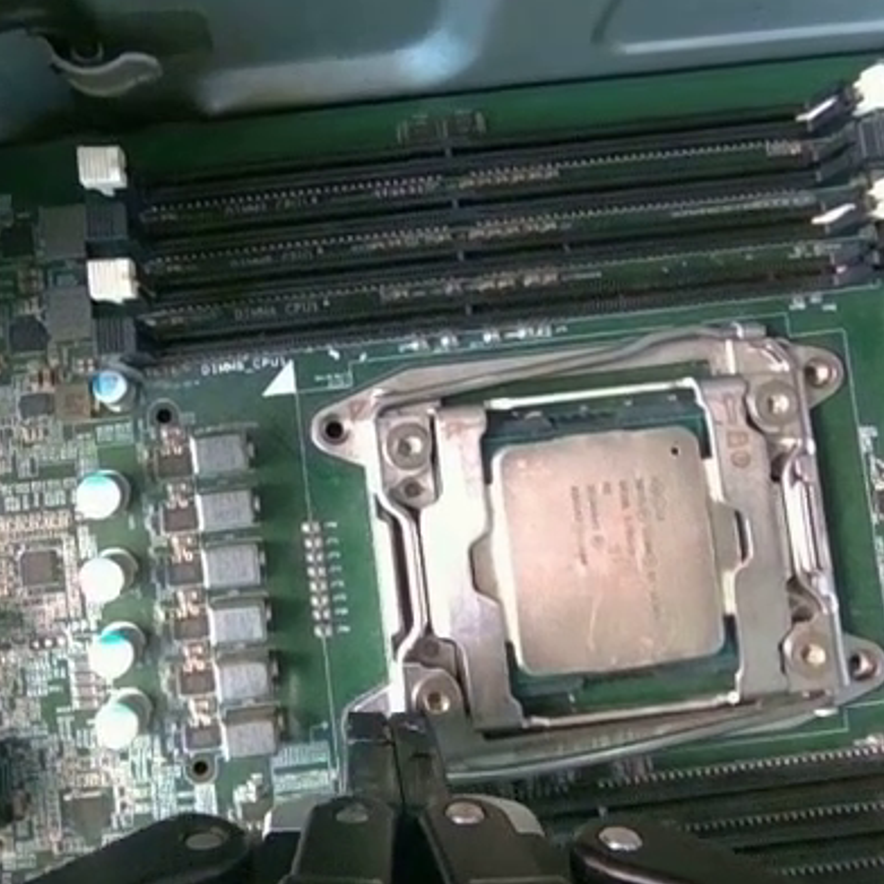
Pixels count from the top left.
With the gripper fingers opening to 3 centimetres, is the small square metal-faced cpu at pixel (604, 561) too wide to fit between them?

Yes.

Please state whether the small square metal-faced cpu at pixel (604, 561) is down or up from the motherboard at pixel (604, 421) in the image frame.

down

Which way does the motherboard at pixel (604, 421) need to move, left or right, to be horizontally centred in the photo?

left

